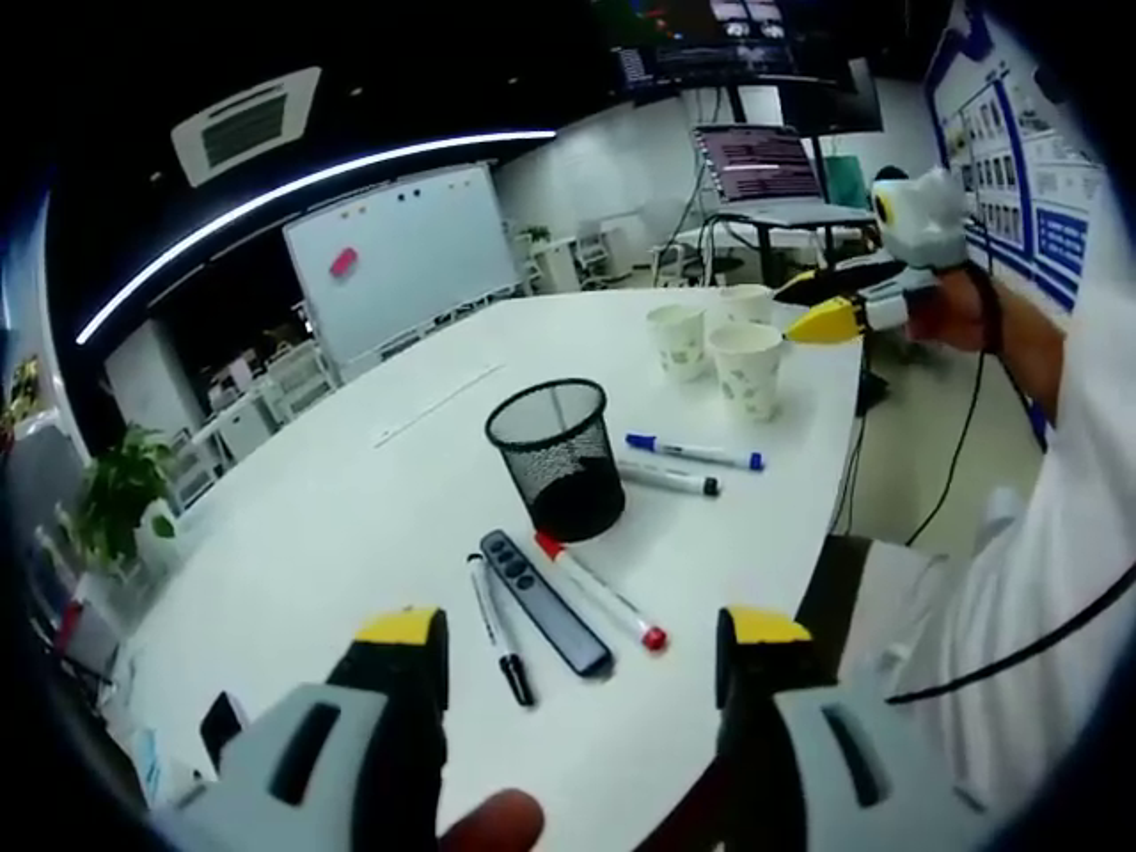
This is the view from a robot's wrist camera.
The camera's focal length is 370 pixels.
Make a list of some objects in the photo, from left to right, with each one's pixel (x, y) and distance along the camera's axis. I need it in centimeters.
- red whiteboard eraser: [347, 258], 103.8 cm
- whiteboard: [373, 268], 112.1 cm
- black marker: [512, 664], 19.0 cm
- black mesh pen holder: [552, 441], 22.7 cm
- grey remote control: [563, 629], 20.6 cm
- blue marker: [645, 442], 34.7 cm
- red marker: [652, 638], 18.5 cm
- paper cup: [677, 332], 40.4 cm
- paper cup: [744, 302], 41.9 cm
- black monitor: [744, 162], 66.4 cm
- paper cup: [748, 357], 29.5 cm

